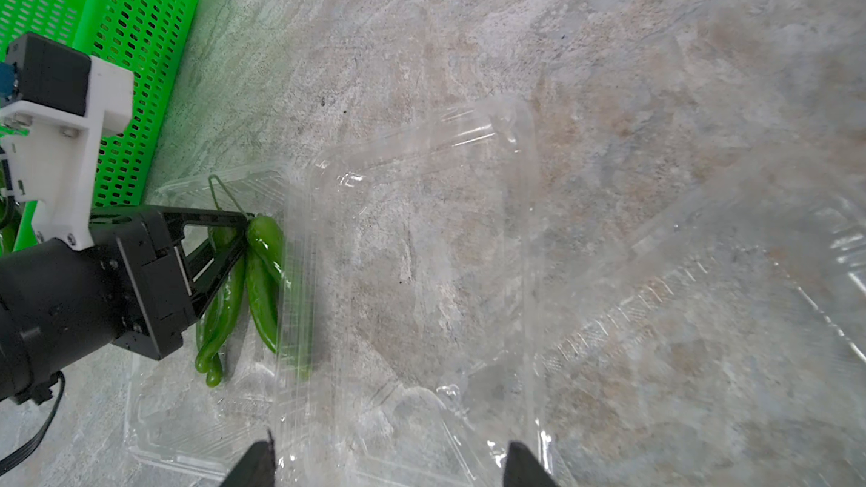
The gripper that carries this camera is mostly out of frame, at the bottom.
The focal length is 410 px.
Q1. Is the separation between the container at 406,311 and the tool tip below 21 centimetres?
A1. Yes

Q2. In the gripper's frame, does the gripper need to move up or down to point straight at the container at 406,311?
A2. Down

